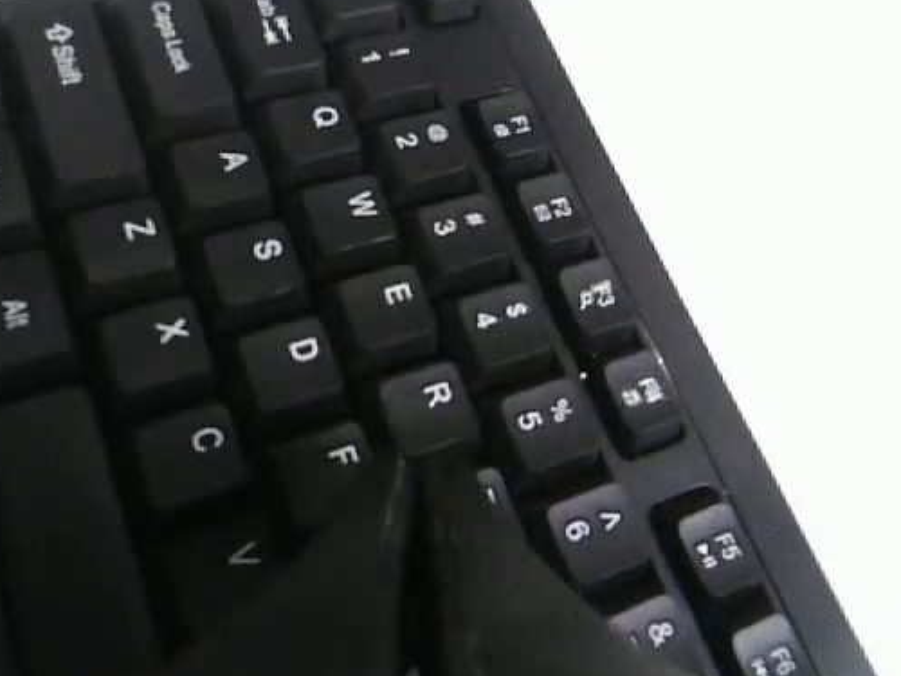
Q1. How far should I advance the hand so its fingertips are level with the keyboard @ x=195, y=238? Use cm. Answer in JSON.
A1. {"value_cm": 4.5}

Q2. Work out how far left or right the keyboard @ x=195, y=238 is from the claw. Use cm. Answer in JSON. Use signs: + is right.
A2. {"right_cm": -3.6}

